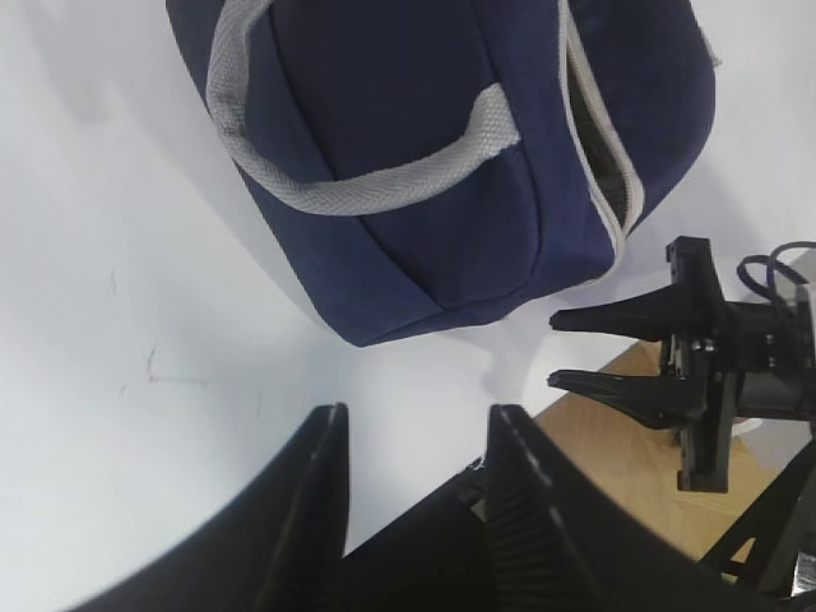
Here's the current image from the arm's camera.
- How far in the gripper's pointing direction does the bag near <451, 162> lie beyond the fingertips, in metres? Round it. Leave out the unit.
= 0.12
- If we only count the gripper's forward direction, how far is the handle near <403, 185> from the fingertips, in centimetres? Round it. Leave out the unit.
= 13
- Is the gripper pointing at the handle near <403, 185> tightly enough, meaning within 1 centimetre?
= No
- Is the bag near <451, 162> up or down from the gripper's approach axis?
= up
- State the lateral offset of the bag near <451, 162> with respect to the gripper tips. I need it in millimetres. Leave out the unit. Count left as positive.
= -12
